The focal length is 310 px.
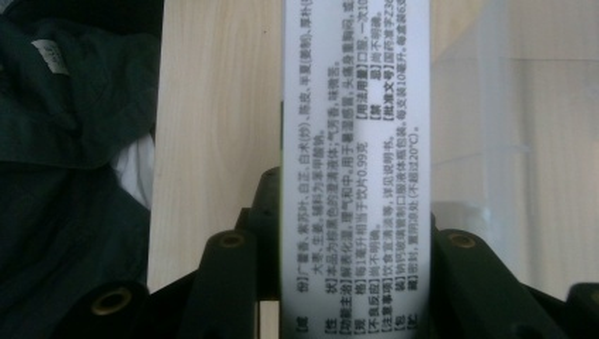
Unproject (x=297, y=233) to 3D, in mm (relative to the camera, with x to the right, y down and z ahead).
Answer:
(0, 13, 64)

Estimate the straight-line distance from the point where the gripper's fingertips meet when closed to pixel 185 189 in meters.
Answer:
0.157

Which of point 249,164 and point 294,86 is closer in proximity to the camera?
point 294,86

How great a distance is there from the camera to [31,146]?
10.22 inches

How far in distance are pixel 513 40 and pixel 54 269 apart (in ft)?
1.527

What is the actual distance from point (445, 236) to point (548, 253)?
0.245 m

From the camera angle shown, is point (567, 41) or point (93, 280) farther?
point (93, 280)

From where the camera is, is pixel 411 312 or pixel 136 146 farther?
pixel 136 146

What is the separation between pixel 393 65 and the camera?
0.064 meters

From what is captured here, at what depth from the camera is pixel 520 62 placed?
9.95 inches

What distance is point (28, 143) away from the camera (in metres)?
0.260

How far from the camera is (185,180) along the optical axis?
237 millimetres

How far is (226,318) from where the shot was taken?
0.166 feet

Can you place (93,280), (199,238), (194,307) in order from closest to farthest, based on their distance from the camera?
(194,307), (199,238), (93,280)

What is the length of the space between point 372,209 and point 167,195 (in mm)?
208

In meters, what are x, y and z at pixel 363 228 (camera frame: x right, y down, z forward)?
(0.014, 0.012, 0.064)

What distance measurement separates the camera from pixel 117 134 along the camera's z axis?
301 millimetres

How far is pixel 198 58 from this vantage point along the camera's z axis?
24.3 centimetres

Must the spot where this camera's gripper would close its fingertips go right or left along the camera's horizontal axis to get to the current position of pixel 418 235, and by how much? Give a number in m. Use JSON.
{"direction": "right", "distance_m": 0.017}

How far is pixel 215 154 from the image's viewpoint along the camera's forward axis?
239 millimetres

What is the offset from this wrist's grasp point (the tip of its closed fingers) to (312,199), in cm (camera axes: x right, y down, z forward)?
(-0.6, -0.2, -4.8)

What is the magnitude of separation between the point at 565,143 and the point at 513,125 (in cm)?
4.6

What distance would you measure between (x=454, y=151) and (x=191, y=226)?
217mm

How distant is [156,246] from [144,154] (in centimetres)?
11.9

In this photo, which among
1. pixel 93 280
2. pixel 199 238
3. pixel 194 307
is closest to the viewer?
pixel 194 307

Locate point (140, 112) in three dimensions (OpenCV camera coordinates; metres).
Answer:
(-0.160, -0.059, 0.310)

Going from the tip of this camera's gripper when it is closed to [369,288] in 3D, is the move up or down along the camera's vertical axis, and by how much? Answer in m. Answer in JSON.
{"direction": "down", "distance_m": 0.017}
